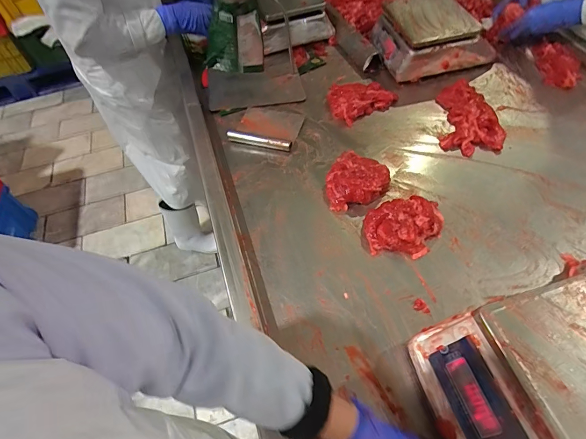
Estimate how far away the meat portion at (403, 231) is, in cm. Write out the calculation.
Opposite edges: (362, 227), (443, 227)
Physical size ≈ 14.9 cm
Apparent size = 443 − 362 = 81 px
Focal length ≈ 350 px
Depth = focal length × physical size ÷ apparent size = 350 × 14.9 ÷ 81 = 64.4 cm
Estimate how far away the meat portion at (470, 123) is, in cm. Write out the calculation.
Opposite edges: (465, 80), (465, 157)
Physical size ≈ 18.3 cm
Apparent size = 157 − 80 = 77 px
Depth = focal length × physical size ÷ apparent size = 350 × 18.3 ÷ 77 = 83.2 cm
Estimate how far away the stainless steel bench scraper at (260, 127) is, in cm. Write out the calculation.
Opposite edges: (226, 131), (294, 142)
Physical size ≈ 16.7 cm
Apparent size = √((294 − 226)² + (142 − 131)²) = 69 px
Depth = focal length × physical size ÷ apparent size = 350 × 16.7 ÷ 69 = 84.7 cm
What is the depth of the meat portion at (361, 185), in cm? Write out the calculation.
Opposite edges: (325, 182), (390, 182)
Physical size ≈ 13.3 cm
Apparent size = 390 − 325 = 65 px
Depth = focal length × physical size ÷ apparent size = 350 × 13.3 ÷ 65 = 71.6 cm
